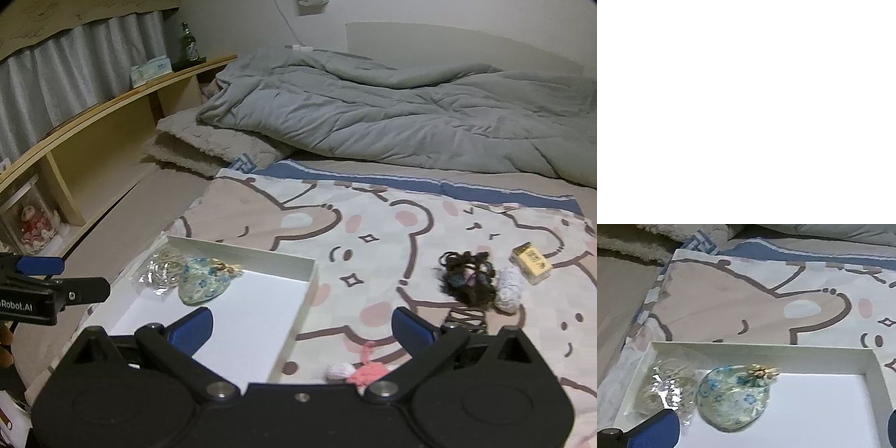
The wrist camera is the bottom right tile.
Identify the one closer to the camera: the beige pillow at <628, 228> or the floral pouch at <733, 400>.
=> floral pouch
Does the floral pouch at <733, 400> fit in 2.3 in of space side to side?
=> no
